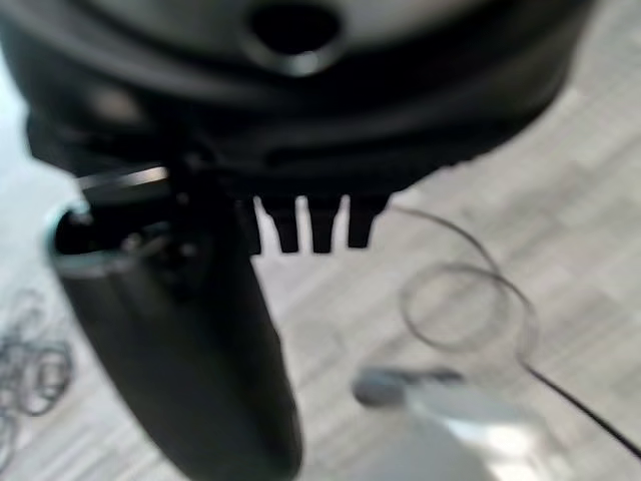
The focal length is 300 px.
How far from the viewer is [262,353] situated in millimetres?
78

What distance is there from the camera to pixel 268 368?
0.267ft

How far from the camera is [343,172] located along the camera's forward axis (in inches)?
2.42

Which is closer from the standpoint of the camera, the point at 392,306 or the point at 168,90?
the point at 168,90

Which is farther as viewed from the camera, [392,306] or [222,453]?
[392,306]

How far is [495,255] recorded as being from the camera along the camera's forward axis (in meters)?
0.64

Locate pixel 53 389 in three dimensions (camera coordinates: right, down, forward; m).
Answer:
(-0.790, 0.407, 0.865)

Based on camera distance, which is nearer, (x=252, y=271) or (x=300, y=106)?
(x=300, y=106)

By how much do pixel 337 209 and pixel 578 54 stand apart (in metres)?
0.93

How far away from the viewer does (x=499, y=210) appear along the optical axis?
0.65 m

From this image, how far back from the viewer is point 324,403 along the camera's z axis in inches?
25.84

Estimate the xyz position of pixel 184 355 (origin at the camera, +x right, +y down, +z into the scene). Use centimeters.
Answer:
(-3.0, 2.3, 6.5)

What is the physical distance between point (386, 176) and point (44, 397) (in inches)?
49.12

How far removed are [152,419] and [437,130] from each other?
0.09 m

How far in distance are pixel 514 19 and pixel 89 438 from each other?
3.699 ft

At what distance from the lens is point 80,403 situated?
82.3 centimetres

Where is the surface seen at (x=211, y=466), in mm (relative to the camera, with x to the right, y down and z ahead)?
(-30, 59, 81)

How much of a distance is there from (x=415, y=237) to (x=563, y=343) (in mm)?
342

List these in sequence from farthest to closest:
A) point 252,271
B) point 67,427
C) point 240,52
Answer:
point 67,427 → point 252,271 → point 240,52

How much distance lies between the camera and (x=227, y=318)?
0.07 metres

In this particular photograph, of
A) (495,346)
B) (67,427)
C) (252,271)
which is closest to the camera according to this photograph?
(252,271)

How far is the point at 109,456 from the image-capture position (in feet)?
2.49

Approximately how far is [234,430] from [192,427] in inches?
0.42
